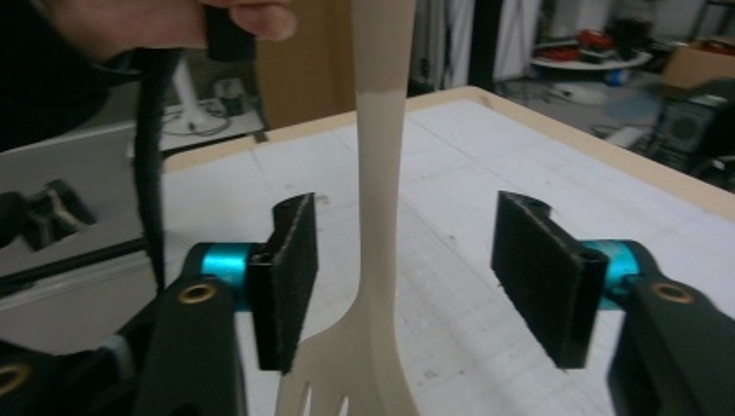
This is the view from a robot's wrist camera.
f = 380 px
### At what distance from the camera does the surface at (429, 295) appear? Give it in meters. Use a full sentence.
The depth at the surface at (429, 295) is 0.31 m.

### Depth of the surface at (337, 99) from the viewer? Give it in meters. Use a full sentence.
The distance between the lens and the surface at (337, 99) is 2.00 m.

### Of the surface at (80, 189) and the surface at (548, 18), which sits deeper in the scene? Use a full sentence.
Between the surface at (80, 189) and the surface at (548, 18), the greater distance from the camera belongs to the surface at (548, 18).

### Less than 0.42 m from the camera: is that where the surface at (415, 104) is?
Nope

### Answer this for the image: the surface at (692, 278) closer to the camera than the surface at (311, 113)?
Yep

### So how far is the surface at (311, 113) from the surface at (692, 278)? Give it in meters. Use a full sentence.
The Euclidean distance from the surface at (311, 113) to the surface at (692, 278) measures 1.85 m.

